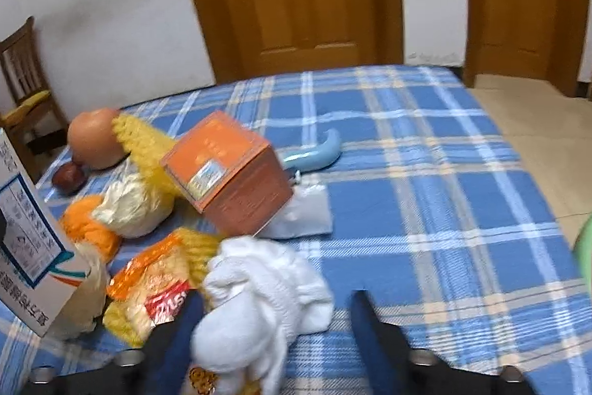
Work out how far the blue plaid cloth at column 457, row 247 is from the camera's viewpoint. Somewhere near 0.17 meters.
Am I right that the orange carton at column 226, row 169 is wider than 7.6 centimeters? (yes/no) no
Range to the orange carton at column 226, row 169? Estimated at 0.14 meters.
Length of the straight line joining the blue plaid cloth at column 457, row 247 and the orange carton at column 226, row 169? Just about 0.14 meters.
